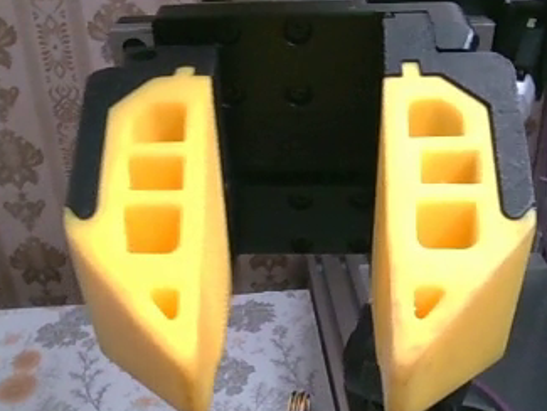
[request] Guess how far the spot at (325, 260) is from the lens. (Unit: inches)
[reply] 31.5 in.
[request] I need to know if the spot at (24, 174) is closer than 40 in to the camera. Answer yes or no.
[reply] Yes.
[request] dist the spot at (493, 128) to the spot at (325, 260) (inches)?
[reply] 26.8 in.
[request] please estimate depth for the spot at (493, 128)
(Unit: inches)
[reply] 4.9 in.
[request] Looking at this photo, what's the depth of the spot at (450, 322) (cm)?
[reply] 10.1 cm.
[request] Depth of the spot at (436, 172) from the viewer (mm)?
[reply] 123 mm.
